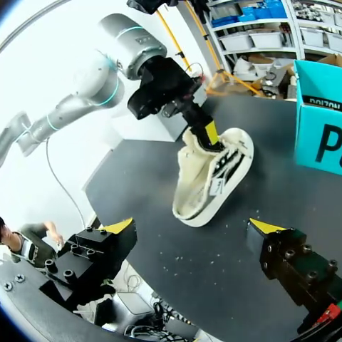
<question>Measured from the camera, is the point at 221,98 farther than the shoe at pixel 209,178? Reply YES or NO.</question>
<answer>YES.</answer>
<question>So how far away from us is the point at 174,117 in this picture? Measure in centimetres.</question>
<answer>About 49.8 centimetres.</answer>
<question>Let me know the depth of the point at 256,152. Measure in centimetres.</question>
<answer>About 32.7 centimetres.</answer>
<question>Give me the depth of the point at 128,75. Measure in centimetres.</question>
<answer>About 23.1 centimetres.</answer>
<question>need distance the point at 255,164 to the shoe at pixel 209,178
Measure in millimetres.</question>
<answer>About 143 millimetres.</answer>
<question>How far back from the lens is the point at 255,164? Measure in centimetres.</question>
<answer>About 31.0 centimetres.</answer>
